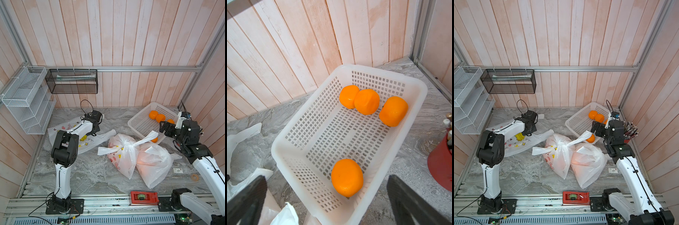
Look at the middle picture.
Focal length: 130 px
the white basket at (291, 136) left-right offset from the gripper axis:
10.8 centimetres left
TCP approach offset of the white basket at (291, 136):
23.3 centimetres
